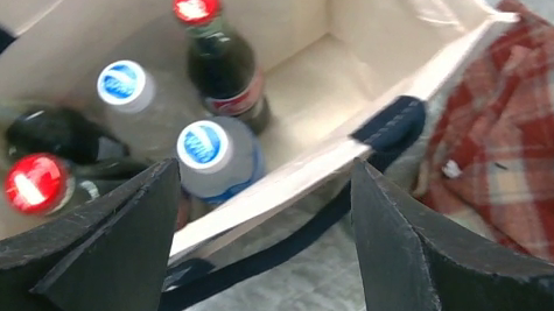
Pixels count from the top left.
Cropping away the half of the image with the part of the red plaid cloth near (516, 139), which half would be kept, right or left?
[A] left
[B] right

A

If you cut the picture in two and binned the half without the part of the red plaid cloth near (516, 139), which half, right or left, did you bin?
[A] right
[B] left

B

